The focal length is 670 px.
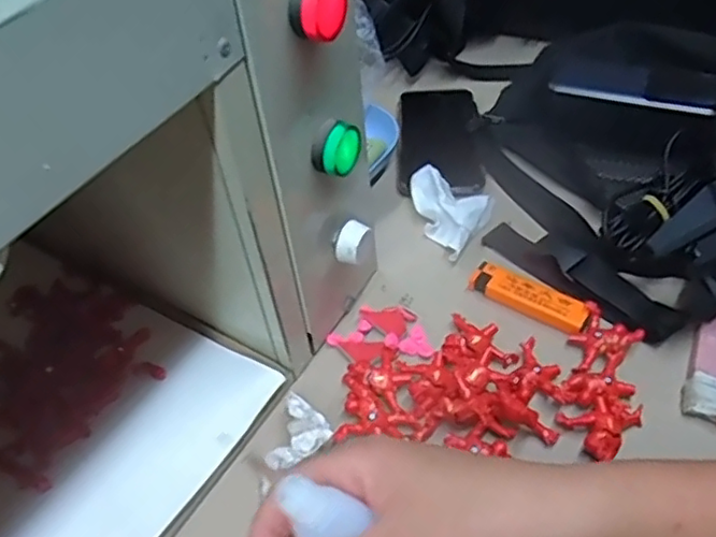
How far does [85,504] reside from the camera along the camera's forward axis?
1.195 feet

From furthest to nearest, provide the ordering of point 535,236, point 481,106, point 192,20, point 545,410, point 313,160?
point 481,106
point 535,236
point 545,410
point 313,160
point 192,20

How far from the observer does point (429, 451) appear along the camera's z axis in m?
0.28

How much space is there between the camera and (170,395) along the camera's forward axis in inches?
15.94

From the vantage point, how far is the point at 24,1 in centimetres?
19.5

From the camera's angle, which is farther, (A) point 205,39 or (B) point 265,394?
(B) point 265,394

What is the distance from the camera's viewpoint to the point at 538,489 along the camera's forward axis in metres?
0.26

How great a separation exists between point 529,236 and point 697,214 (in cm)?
11.5

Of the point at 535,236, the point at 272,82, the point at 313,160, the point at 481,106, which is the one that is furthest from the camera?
the point at 481,106

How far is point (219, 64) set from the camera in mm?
264

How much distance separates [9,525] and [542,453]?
296 millimetres

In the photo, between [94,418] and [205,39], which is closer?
[205,39]

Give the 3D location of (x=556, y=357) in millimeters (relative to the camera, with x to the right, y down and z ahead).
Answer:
(128, 57, 430)

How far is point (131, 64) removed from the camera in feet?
0.73

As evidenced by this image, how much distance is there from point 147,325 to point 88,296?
2.24 inches

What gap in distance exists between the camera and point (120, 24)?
0.712 feet

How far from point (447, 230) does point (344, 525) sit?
0.27m

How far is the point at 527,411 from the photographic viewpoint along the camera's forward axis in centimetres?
37.6

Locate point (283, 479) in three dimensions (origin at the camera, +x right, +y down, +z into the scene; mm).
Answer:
(-30, 84, 265)

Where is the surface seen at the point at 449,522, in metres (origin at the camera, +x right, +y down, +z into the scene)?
(0.036, 0.098, 0.258)

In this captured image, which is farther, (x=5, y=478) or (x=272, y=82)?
(x=5, y=478)

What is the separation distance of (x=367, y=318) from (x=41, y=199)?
266 mm

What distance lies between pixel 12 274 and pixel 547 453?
38.7 centimetres
